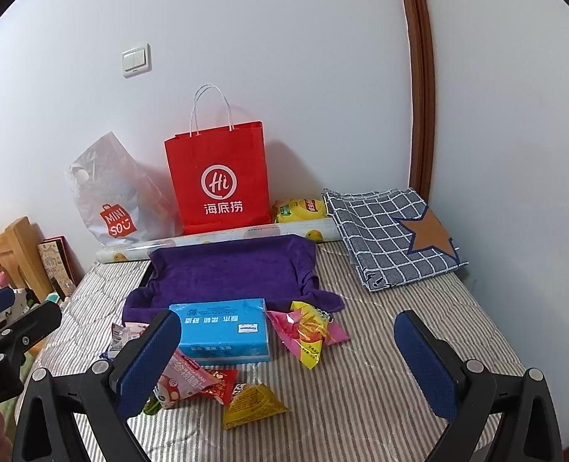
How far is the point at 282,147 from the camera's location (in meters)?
0.670

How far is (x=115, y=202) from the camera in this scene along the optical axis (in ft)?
1.672

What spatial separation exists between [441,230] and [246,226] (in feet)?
1.553

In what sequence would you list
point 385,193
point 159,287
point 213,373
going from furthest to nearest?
point 385,193
point 159,287
point 213,373

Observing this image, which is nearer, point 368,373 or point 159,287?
point 368,373

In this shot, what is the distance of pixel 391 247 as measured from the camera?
50.8 cm

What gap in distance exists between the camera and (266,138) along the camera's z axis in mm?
654

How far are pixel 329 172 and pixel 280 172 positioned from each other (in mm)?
141

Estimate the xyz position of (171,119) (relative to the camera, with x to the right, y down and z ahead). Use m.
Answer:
(-0.306, -0.304, 0.599)

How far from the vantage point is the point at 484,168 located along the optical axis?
0.435 meters

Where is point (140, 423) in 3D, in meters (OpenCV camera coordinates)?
(-0.195, 0.255, 0.227)

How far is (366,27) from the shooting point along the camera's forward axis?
516 mm

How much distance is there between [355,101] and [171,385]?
2.432ft

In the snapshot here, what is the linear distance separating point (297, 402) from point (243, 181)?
456 mm

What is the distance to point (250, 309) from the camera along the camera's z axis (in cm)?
34.7

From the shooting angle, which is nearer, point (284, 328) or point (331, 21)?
point (284, 328)

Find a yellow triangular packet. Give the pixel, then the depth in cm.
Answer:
[253, 405], 23.7 cm

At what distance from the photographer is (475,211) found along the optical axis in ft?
1.605
